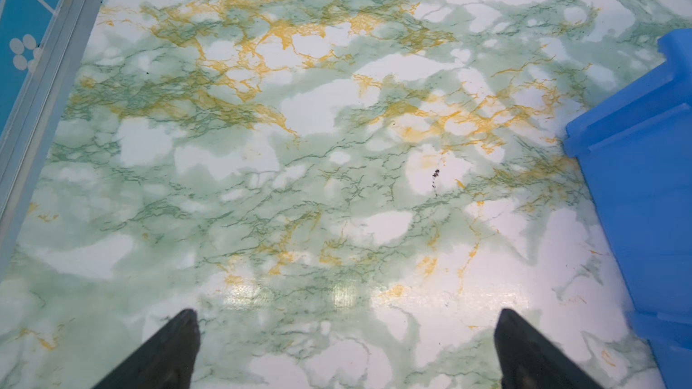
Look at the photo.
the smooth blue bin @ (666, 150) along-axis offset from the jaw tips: 12 centimeters
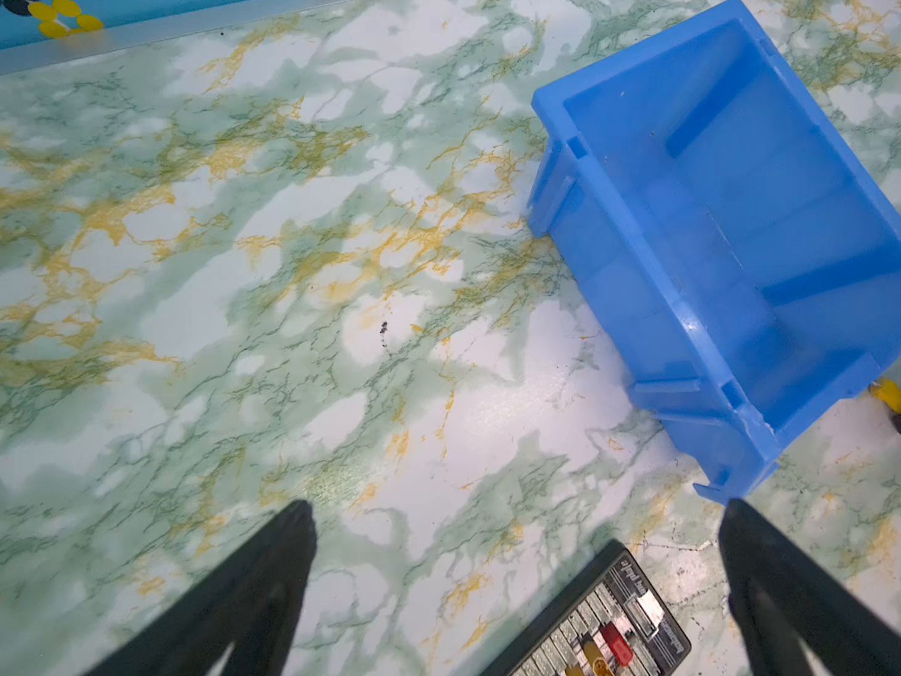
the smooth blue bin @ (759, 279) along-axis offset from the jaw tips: 23 centimeters
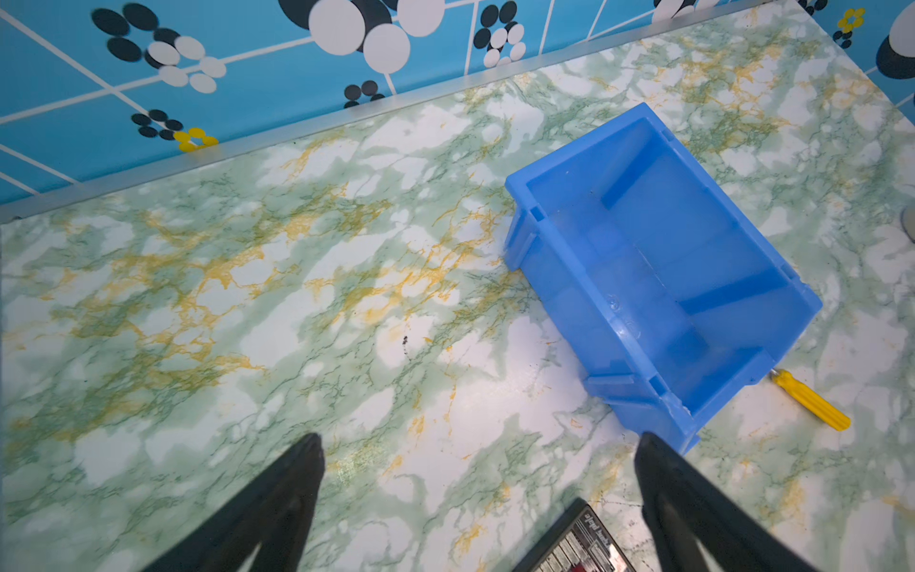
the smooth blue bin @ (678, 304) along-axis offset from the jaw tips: 23 centimeters
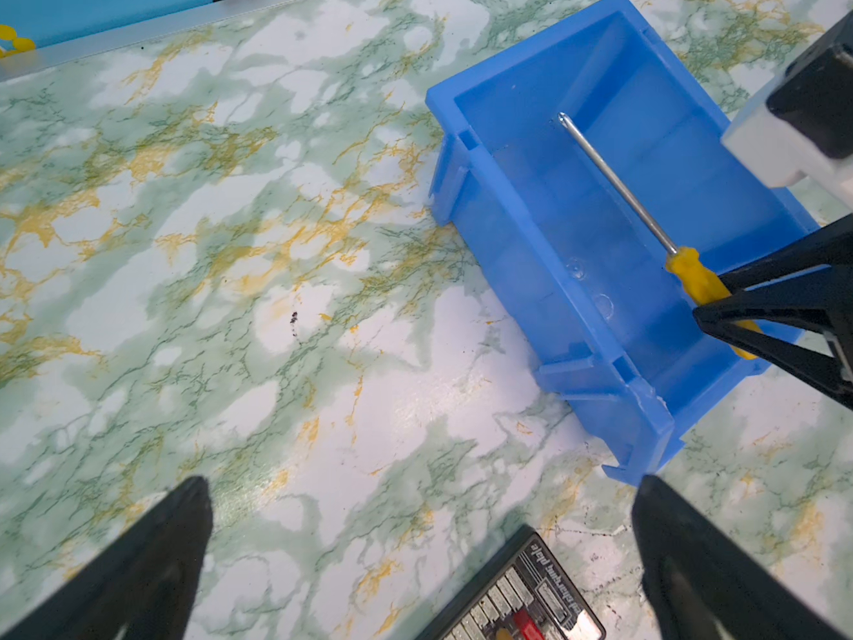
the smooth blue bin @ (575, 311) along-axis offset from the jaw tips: 12 centimeters
